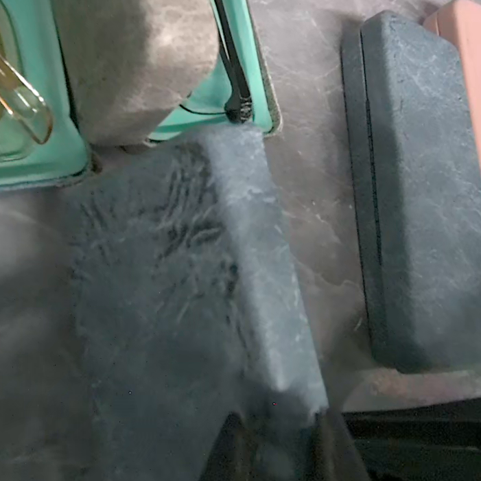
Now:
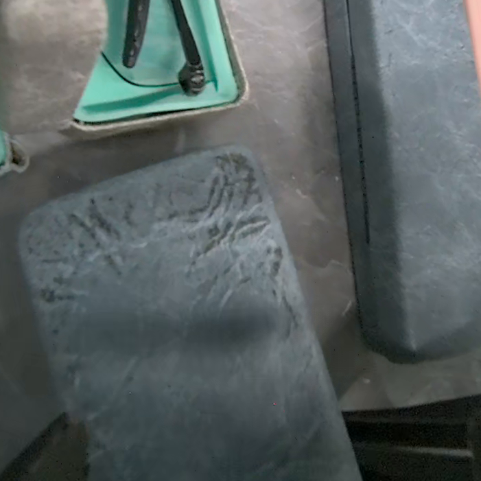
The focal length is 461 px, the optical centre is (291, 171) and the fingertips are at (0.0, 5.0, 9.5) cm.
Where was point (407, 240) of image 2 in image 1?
[416, 261]
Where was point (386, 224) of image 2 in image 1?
[397, 246]
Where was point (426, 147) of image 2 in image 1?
[431, 181]
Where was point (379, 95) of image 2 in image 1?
[393, 134]
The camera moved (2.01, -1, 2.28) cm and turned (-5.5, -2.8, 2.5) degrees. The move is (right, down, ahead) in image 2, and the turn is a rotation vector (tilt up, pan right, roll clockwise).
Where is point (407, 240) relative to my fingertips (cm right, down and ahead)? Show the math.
Same point in image 1: (416, 261)
Lens distortion: small
Corrected for the turn = (416, 261) rotated by (5.5, 2.8, -2.5) degrees = (442, 211)
Parallax in x = 442 − 407 = 35 px
Pixels from centre = 442 − 291 = 151 px
Depth = (focal length × move right − pixels from centre × move ahead) / parallax = (461 × 2.01 − 151 × 2.28) / 35 = (926.61 − 344.28) / 35 = 582.33 / 35 = 16.6 cm
Right of the camera ≈ 4.2 cm
Down from the camera ≈ 2.3 cm
Offset = (right, down, depth) − fingertips = (4.2, 2.3, 16.6) − (0.0, 5.0, 9.5) = (4.2, -2.7, 7.1) cm
Between the fingers? no
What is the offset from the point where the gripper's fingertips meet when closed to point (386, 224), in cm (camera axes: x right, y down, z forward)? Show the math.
Same point in image 1: (397, 246)
Lens distortion: small
Corrected for the turn = (397, 246) rotated by (5.5, 2.8, -2.5) degrees = (422, 197)
Parallax in x = 422 − 386 = 36 px
Pixels from centre = 422 − 291 = 131 px
Depth = (focal length × move right − pixels from centre × move ahead) / parallax = (461 × 2.01 − 131 × 2.28) / 36 = (926.61 − 298.68) / 36 = 627.93 / 36 = 17.4 cm
Right of the camera = (x − centre x) × depth / focal length = (386 − 291) × 17.4 / 461 = 3.6 cm
Down from the camera = (y − centre y) × depth / focal length = (224 − 171) × 17.4 / 461 = 2.0 cm
Offset = (right, down, depth) − fingertips = (3.6, 2.0, 17.4) − (0.0, 5.0, 9.5) = (3.6, -3.0, 7.9) cm
Between the fingers? no
